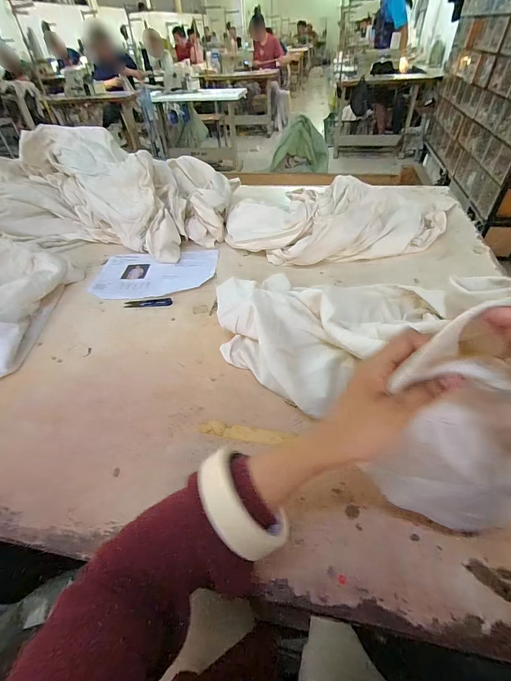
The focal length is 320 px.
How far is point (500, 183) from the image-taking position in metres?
1.717

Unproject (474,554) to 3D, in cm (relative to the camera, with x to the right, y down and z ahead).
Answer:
(23.9, 23.4, 34.7)

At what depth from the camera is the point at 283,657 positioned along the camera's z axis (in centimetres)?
47.5

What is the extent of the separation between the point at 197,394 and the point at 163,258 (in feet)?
1.398

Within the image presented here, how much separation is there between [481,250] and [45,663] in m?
0.987

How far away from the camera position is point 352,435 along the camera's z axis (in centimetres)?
26.0

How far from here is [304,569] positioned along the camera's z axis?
1.129 ft

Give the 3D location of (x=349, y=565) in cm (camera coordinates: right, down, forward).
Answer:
(10.2, 24.5, 34.7)

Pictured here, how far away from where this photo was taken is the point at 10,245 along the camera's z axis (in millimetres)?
789

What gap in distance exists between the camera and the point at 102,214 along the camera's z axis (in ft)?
2.708

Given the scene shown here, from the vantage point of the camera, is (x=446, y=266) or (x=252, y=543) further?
(x=446, y=266)

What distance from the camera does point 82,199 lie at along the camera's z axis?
86.1cm

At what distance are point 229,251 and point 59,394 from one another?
20.79 inches

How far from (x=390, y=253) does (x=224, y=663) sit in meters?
0.824

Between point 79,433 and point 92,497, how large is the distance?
0.102m

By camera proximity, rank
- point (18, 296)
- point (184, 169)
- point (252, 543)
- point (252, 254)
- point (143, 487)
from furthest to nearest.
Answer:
point (184, 169) → point (252, 254) → point (18, 296) → point (143, 487) → point (252, 543)

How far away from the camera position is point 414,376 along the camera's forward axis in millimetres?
236

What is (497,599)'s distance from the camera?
320 millimetres

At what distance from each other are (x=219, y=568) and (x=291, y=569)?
0.079m

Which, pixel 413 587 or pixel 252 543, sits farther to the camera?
pixel 413 587

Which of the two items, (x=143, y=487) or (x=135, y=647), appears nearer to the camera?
(x=135, y=647)

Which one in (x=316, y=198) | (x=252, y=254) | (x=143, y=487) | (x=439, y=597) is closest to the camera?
(x=439, y=597)

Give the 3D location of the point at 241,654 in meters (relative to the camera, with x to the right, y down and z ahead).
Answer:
(-0.021, 0.451, 0.457)
